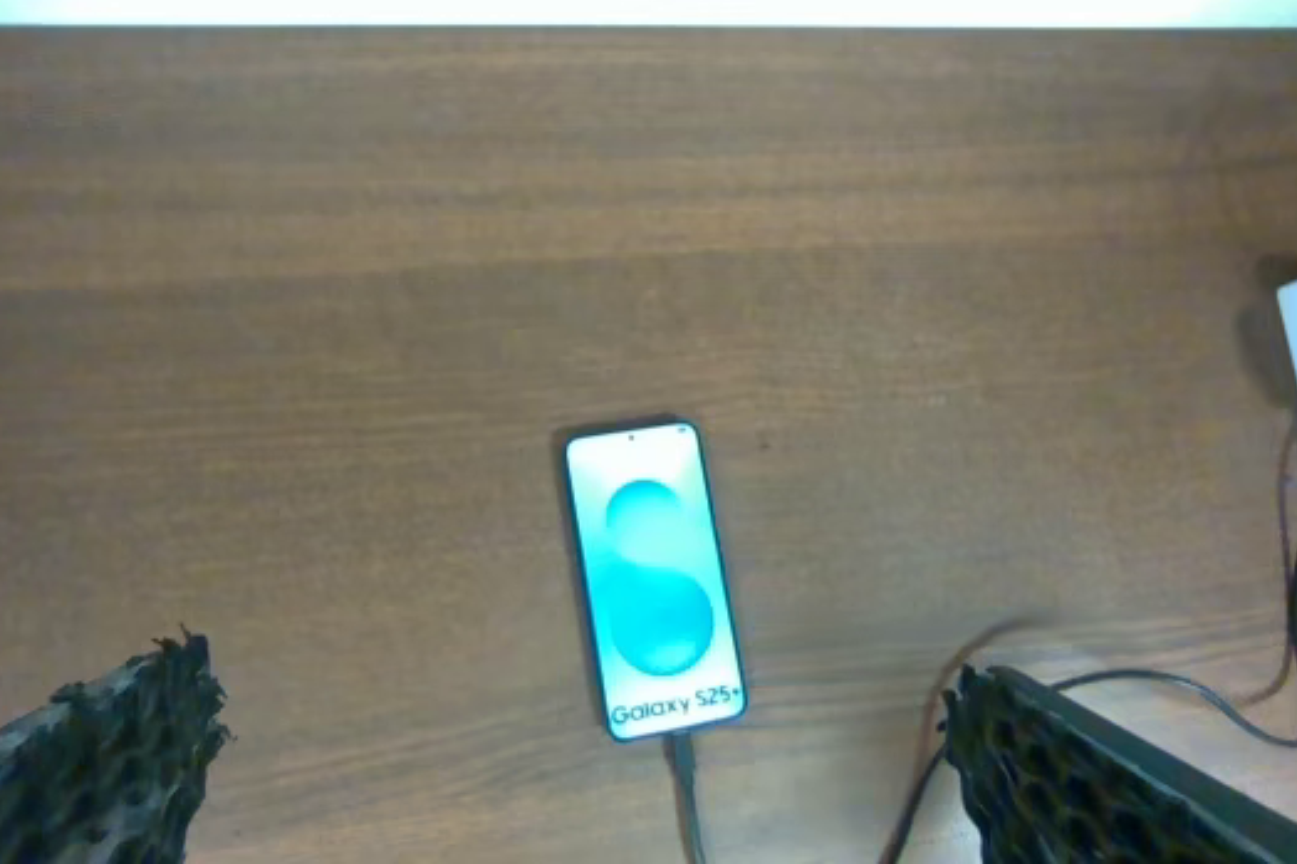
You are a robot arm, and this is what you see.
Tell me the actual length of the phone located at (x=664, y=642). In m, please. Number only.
0.158
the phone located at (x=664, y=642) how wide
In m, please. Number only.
0.076
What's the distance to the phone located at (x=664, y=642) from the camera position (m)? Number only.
0.417
